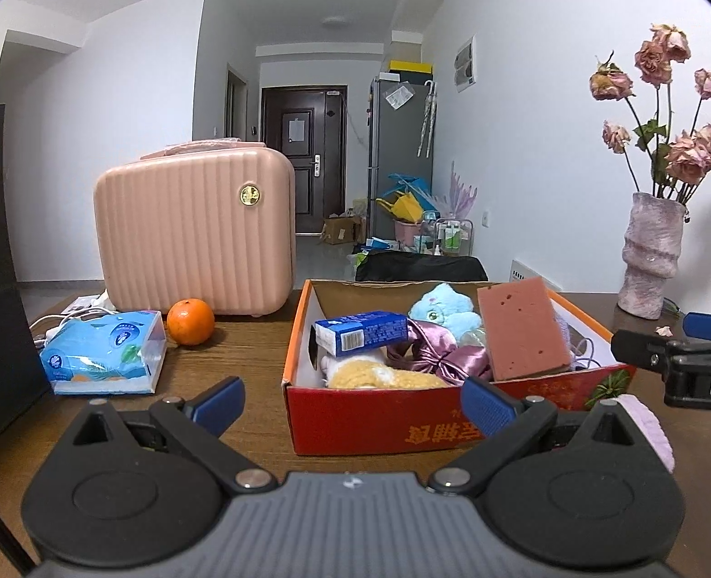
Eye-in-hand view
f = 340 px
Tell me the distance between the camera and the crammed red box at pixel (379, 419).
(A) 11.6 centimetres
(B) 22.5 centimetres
(B) 22.5 centimetres
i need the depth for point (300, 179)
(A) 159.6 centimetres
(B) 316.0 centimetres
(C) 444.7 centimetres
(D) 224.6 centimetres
(C) 444.7 centimetres
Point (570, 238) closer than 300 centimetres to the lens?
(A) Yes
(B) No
(A) Yes
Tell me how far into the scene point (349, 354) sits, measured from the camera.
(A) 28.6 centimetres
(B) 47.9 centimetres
(A) 28.6 centimetres
